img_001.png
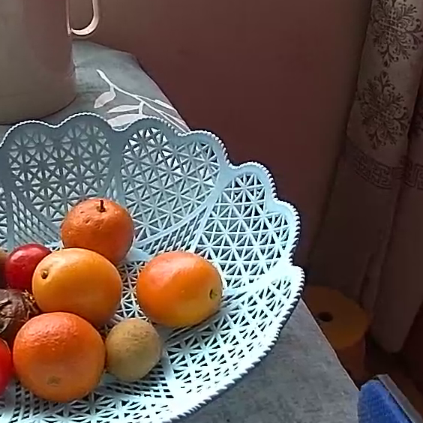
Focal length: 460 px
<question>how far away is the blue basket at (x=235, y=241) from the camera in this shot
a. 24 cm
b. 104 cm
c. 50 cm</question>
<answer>a</answer>
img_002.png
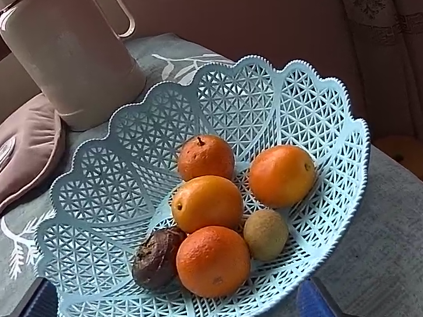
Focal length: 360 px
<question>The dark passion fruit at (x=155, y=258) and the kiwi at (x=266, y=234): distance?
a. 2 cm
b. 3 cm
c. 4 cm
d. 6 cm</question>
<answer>d</answer>
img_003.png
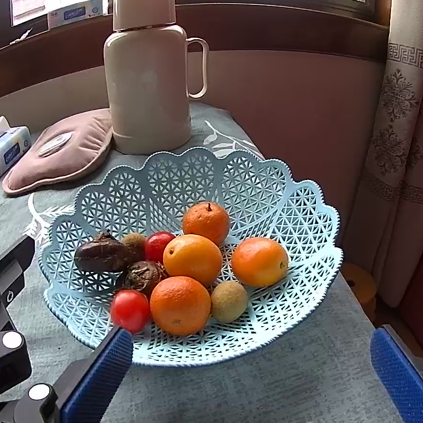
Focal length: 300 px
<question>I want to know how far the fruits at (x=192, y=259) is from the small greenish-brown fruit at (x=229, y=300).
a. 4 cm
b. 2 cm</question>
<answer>a</answer>
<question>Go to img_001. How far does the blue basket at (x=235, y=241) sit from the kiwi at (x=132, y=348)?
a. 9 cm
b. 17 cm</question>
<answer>a</answer>
